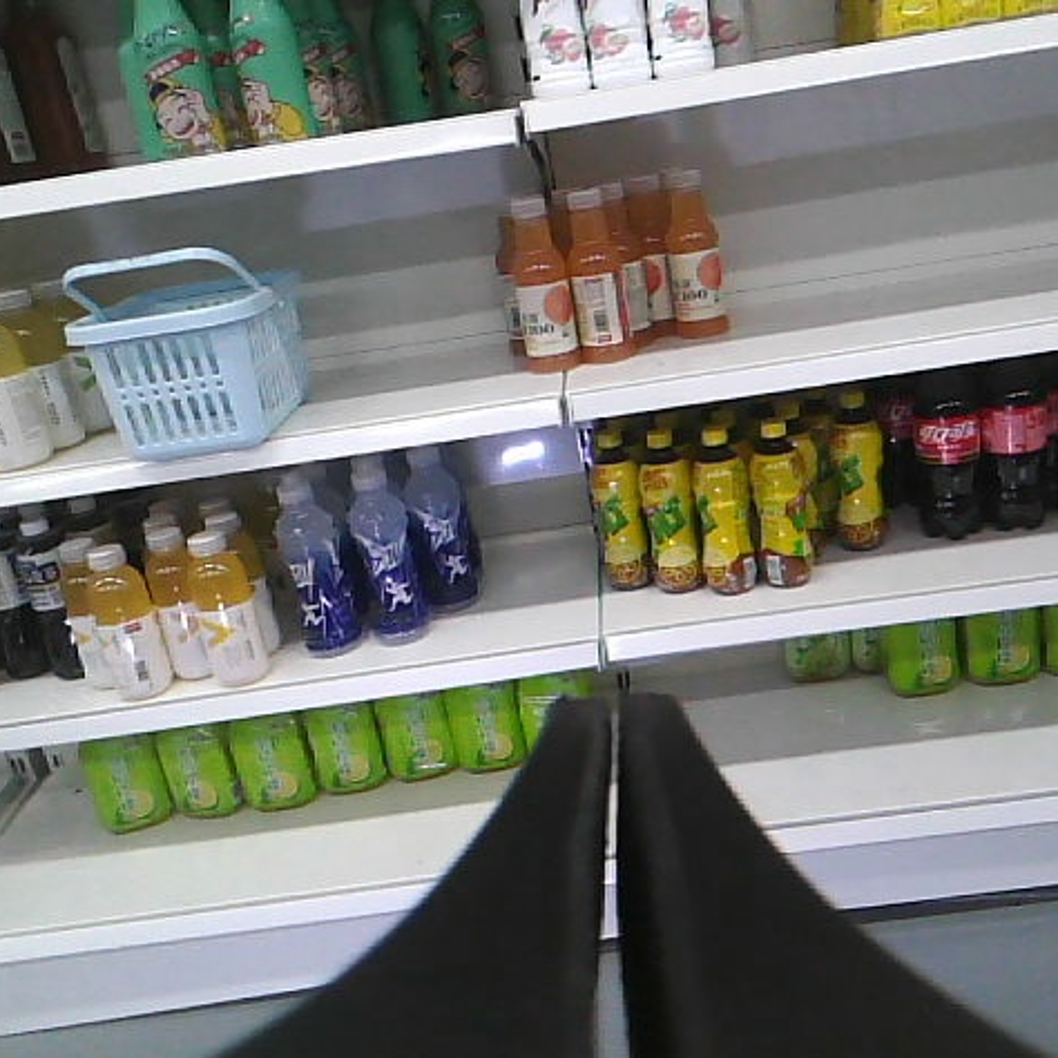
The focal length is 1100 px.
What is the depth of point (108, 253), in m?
1.482
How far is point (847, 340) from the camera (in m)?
1.215
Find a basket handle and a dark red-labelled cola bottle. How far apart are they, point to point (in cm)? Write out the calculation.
Basket handle: at (79, 273), depth ~ 110.7 cm
Dark red-labelled cola bottle: at (947, 400), depth ~ 134.2 cm
Difference in the image plane ~ 94.3 cm
Depth difference = 134.2 - 110.7 = 23.5 cm
Distance = sqrt(difference in the image plane**2 + depth difference**2) = sqrt(94.3**2 + 23.5**2) = 97.2 cm
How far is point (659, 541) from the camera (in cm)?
134.7
